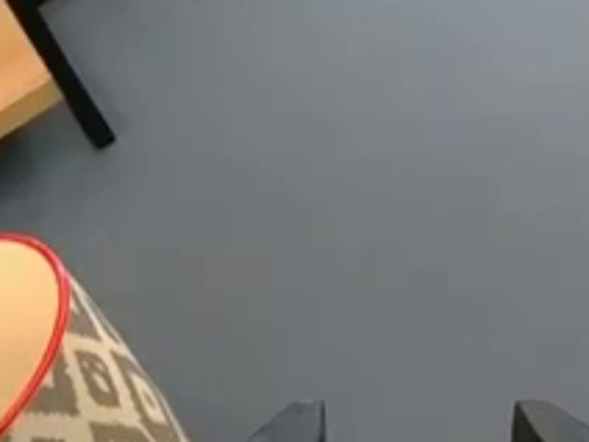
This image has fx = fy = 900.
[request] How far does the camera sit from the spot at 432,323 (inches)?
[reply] 11.8
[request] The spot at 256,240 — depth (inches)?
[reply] 14.3
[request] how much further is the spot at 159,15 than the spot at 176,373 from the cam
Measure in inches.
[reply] 8.4
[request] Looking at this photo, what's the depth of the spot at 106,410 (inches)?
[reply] 8.1
